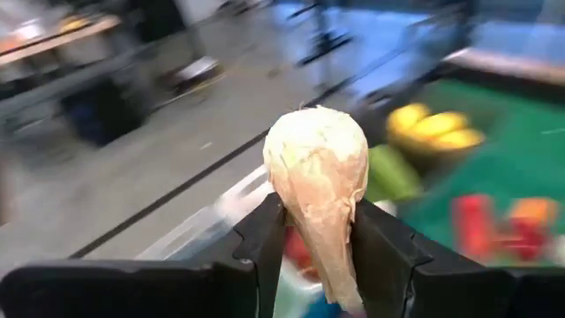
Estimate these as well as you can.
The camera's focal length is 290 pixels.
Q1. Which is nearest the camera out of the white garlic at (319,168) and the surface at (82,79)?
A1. Closer: the white garlic at (319,168)

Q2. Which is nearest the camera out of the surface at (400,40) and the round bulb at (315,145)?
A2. Closer: the round bulb at (315,145)

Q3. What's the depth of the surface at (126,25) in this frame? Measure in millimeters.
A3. Roughly 2125 mm from the viewpoint.

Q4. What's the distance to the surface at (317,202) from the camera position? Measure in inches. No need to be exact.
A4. Its depth is about 4 in.

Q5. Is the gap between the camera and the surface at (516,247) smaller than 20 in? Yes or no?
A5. Yes.

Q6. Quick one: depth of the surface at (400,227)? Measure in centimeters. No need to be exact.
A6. Somewhere near 8 cm.

